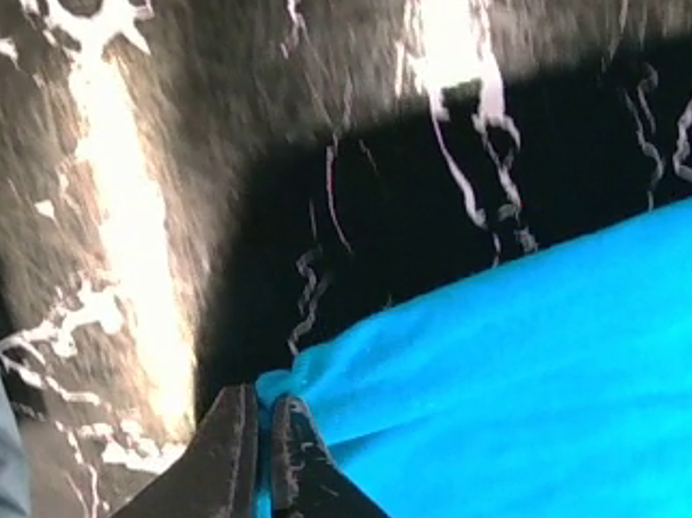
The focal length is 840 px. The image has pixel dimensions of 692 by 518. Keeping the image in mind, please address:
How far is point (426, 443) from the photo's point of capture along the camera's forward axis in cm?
24.0

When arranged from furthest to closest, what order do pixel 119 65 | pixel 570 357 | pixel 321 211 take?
pixel 570 357 → pixel 321 211 → pixel 119 65

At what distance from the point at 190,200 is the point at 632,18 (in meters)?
0.111

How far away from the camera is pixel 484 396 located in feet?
0.763

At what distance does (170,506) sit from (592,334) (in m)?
0.162

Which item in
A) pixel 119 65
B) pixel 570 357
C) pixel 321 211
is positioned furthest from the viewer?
pixel 570 357

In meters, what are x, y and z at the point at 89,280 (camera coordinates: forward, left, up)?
(0.208, 0.065, -0.005)

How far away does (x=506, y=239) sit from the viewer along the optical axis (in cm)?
21.8

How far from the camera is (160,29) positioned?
0.609ft

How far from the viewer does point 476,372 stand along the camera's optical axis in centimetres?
22.6

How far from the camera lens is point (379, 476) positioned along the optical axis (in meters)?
0.243

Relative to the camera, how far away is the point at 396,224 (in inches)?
8.37

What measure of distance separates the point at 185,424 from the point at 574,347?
0.108 metres

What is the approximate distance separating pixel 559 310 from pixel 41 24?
0.144m

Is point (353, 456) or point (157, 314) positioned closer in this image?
point (157, 314)

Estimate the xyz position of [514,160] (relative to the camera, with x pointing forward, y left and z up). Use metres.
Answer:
(0.209, -0.041, 0.024)

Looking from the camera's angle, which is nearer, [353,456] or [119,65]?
[119,65]

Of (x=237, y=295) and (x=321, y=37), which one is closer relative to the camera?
(x=321, y=37)

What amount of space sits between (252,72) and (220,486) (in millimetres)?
119

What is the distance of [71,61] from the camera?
18.6 centimetres

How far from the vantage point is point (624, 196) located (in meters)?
0.218

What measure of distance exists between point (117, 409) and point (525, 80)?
5.33 inches

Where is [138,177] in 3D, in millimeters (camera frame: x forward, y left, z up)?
(199, 50, 19)
